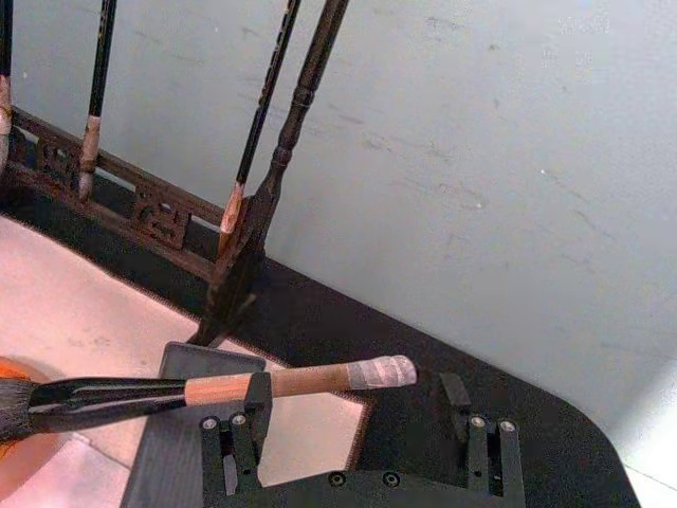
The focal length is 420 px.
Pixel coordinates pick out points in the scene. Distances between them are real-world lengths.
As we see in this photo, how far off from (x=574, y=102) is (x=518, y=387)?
286 mm

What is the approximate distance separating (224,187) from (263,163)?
0.060m

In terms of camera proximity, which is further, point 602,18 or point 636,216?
point 636,216

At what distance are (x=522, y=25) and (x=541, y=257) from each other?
215 millimetres

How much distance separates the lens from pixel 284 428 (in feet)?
0.952

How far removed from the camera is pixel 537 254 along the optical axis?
418mm

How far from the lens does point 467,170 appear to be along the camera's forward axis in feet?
1.337

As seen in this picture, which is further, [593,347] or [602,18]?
[593,347]

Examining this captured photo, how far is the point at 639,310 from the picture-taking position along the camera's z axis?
0.411 meters

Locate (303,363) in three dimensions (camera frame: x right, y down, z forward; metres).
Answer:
(-0.029, 0.094, 0.358)

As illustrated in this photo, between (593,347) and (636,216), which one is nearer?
(636,216)

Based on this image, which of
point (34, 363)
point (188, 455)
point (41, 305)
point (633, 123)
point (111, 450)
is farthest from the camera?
point (633, 123)

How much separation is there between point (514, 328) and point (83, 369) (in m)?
0.403

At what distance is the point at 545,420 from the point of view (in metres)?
0.408

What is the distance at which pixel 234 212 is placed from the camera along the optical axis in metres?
0.286

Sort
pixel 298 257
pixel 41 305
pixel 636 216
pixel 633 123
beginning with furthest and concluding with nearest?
pixel 298 257 > pixel 636 216 > pixel 633 123 > pixel 41 305

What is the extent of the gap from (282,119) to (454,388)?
1.178 feet

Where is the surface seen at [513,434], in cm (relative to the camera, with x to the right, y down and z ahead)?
(5.7, 5.8, 13.2)

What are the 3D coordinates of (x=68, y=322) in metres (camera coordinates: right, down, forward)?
(-0.196, 0.050, 0.302)

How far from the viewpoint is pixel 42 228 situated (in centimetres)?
38.2

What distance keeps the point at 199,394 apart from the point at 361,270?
11.40 inches

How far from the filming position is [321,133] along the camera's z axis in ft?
1.421

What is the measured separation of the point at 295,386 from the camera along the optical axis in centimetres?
20.2
